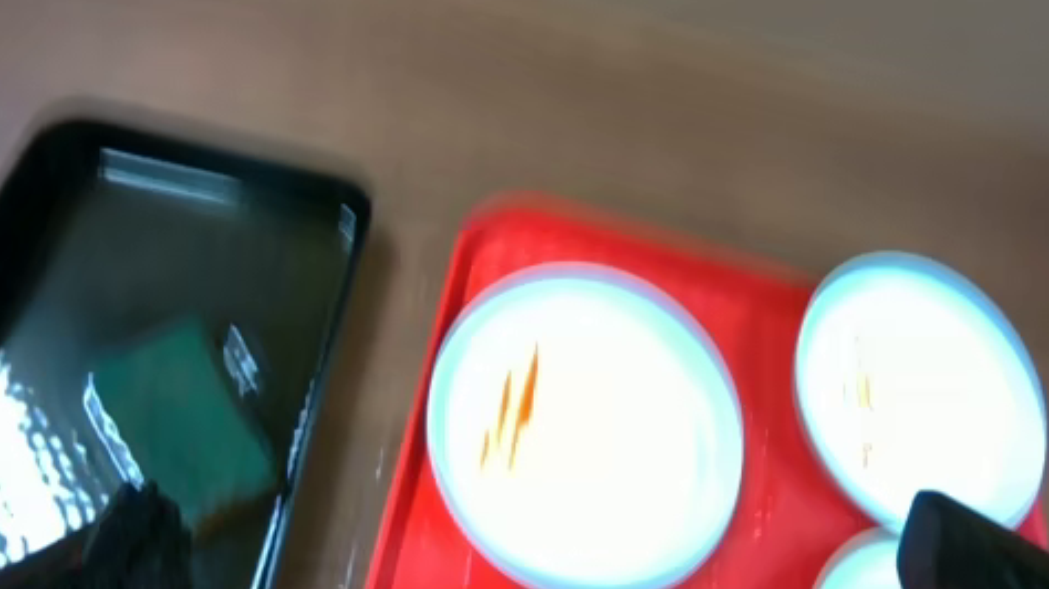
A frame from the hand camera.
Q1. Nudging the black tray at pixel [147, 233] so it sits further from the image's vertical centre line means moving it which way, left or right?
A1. Left

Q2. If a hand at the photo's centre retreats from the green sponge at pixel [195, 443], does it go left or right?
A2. Right

